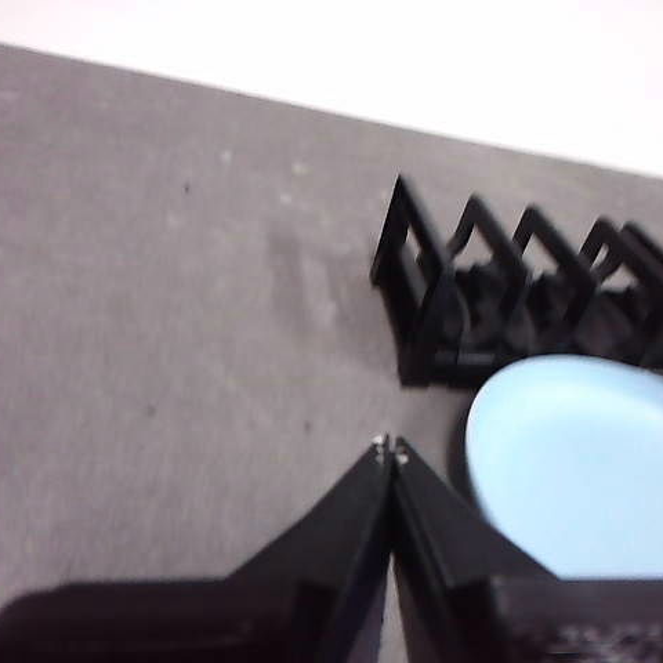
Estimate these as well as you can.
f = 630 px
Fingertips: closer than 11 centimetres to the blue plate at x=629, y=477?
no
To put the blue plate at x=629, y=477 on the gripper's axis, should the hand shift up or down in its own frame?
down
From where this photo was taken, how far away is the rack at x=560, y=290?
about 43.7 centimetres
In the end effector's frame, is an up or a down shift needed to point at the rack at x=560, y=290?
down
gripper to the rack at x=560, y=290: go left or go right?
right
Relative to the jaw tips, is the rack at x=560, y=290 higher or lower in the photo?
higher
